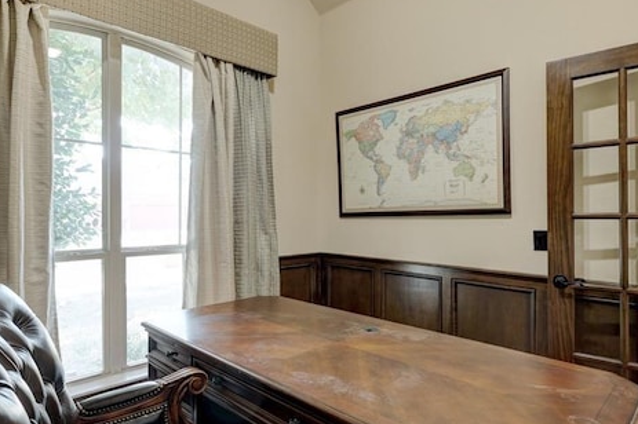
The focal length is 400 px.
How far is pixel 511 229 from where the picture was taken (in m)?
2.47

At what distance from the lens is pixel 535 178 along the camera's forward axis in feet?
7.81

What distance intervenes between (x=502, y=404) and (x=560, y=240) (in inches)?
54.5

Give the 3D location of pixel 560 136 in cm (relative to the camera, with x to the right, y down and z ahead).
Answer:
(124, -39, 217)

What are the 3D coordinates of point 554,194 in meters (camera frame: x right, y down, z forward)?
(1.23, -0.09, 2.20)

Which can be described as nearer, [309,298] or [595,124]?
[595,124]

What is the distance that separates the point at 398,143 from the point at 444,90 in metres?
0.46

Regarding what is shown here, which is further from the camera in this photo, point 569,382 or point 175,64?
point 175,64

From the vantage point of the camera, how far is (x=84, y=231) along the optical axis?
2.24 metres

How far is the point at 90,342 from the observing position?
228 cm

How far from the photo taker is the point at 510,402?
1.09 m

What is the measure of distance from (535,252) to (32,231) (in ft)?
8.83

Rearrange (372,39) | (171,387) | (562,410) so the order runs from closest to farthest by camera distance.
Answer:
(562,410) → (171,387) → (372,39)

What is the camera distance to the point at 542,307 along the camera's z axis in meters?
2.32

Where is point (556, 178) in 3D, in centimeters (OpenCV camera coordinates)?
(123, -18, 219)

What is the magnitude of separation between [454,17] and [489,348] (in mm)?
2157

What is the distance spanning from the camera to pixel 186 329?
5.68 ft

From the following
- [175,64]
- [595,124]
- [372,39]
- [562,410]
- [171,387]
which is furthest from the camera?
[372,39]

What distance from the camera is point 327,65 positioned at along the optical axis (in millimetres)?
3490

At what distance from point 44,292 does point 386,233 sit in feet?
7.24

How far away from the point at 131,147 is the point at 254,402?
1.80 meters

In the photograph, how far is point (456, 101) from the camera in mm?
2657

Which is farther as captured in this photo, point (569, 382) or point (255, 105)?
point (255, 105)
